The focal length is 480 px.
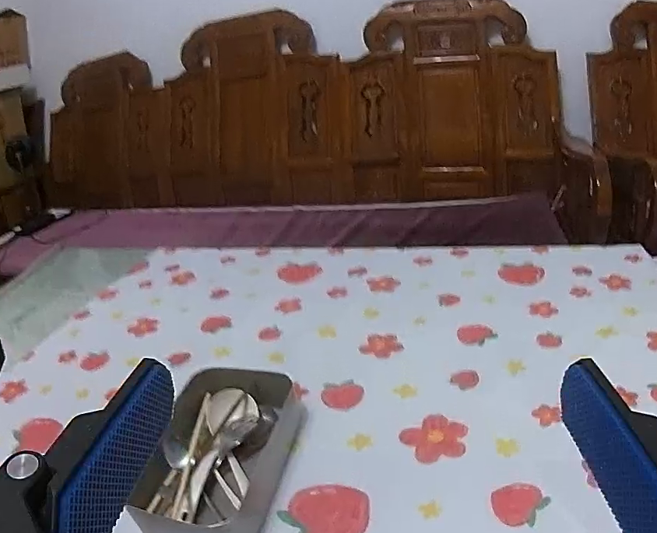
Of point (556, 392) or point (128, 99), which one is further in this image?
point (128, 99)

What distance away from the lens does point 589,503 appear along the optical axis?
0.34m

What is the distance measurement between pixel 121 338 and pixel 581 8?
1535mm

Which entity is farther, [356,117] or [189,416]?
[356,117]

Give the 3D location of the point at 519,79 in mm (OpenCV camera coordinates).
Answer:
(584, -572, 1312)

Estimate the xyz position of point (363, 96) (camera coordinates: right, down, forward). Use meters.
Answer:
(0.109, -0.545, 1.474)

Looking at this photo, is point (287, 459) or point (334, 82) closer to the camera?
point (287, 459)

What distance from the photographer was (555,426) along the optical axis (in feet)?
1.44

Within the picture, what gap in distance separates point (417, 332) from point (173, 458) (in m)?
0.36

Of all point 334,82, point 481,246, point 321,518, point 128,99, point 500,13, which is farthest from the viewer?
point 128,99

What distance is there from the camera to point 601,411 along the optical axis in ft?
0.29

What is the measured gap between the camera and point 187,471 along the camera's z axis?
0.42 m

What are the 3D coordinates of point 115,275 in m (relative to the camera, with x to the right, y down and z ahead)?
(-0.449, 0.025, 0.942)

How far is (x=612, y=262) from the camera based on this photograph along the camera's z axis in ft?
2.38

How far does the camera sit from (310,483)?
0.43 metres

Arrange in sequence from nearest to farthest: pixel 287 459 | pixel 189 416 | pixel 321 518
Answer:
1. pixel 321 518
2. pixel 287 459
3. pixel 189 416

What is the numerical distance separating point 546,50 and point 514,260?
2.884 ft

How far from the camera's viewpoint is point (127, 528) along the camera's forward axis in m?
0.38

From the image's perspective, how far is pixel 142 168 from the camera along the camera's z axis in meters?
1.78

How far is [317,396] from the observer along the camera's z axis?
549 millimetres

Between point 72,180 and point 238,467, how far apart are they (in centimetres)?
190.0

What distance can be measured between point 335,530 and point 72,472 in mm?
360

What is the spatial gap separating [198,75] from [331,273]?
3.863 feet
